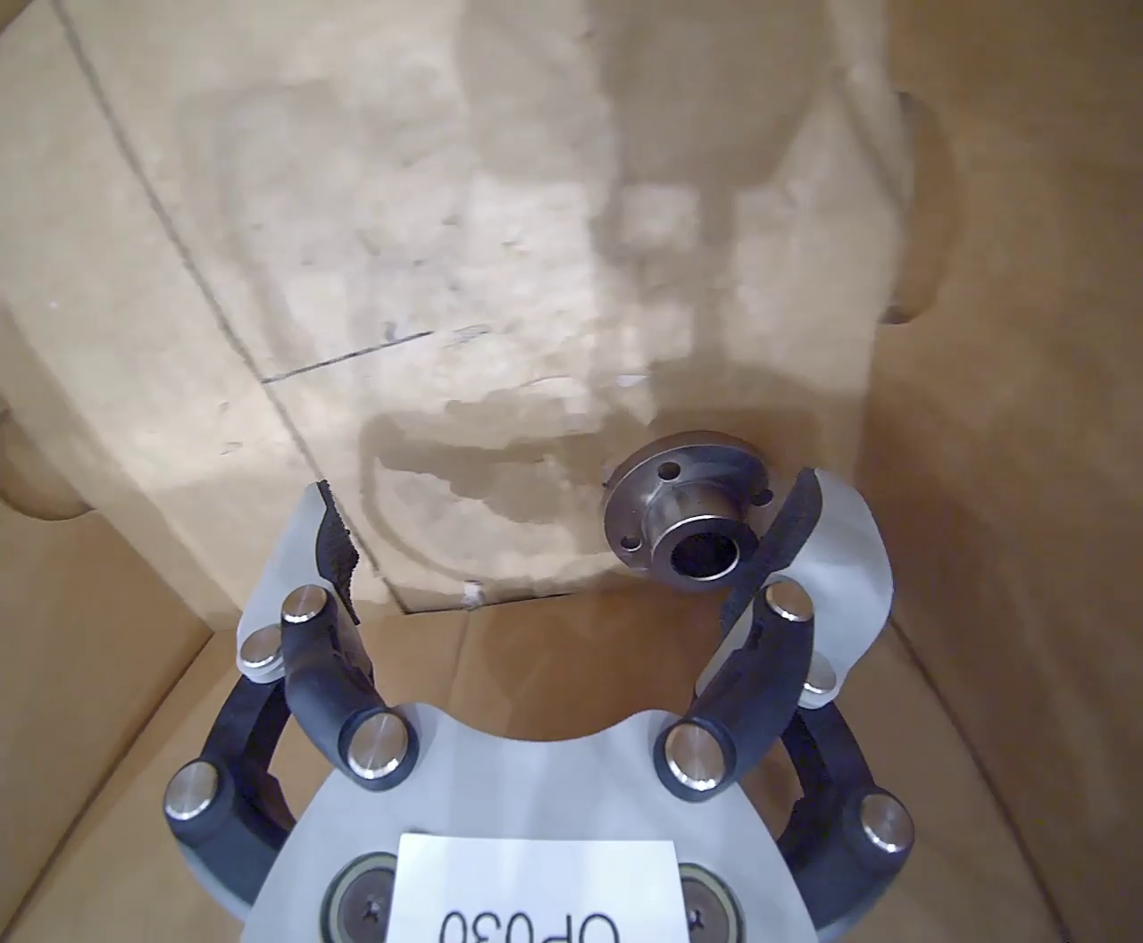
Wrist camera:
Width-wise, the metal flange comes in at 4.2 cm.
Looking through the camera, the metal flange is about 11.8 cm away.
